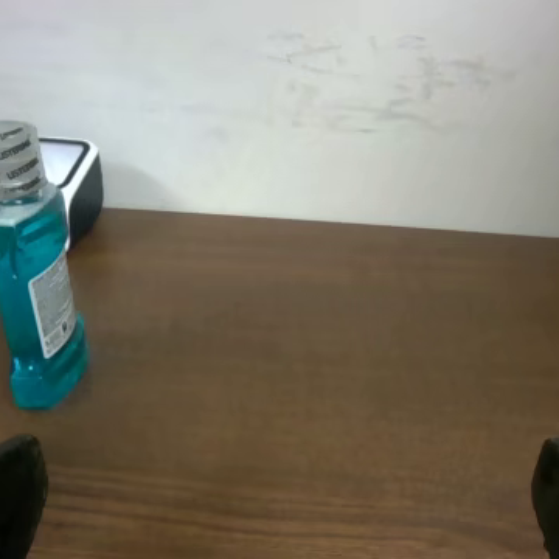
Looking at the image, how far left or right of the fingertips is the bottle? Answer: Left: 15 cm.
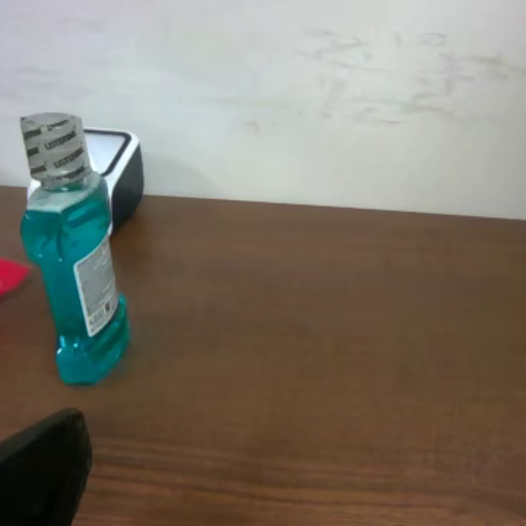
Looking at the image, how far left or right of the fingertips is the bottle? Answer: Left: 15 cm.
